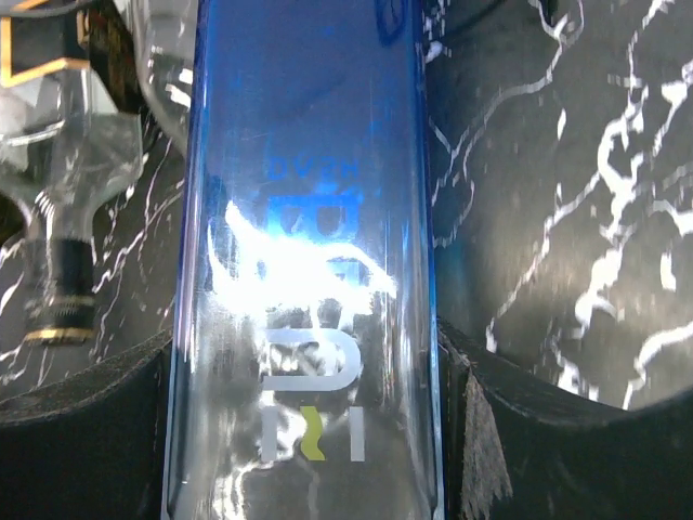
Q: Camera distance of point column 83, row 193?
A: 0.225 m.
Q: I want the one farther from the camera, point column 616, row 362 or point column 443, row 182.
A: Point column 443, row 182.
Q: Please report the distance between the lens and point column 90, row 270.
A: 0.222 m.
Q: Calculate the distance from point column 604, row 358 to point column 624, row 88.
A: 0.104 m.
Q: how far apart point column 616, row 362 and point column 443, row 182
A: 0.098 m.
